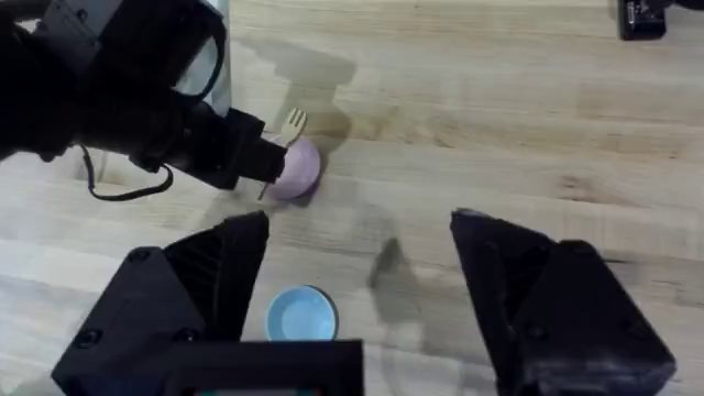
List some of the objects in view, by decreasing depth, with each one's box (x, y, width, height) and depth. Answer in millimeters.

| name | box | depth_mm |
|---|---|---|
| wooden fork | [258, 108, 50, 92] | 497 |
| pink cup | [267, 136, 54, 64] | 477 |
| light blue bowl | [266, 286, 72, 55] | 445 |

